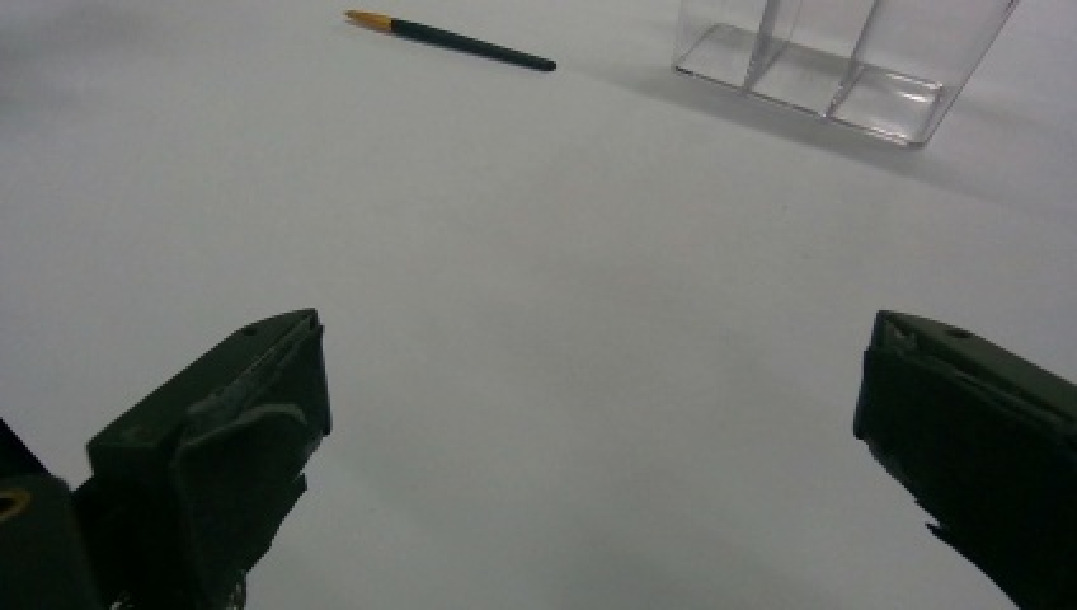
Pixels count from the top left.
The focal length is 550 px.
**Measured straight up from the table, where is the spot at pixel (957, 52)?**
Approximately 4.2 cm.

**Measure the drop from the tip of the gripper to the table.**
Approximately 7.2 cm.

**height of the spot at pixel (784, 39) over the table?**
Approximately 2.7 cm.

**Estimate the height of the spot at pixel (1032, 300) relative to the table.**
Approximately 0.0 cm.

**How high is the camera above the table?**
Approximately 16.7 cm.

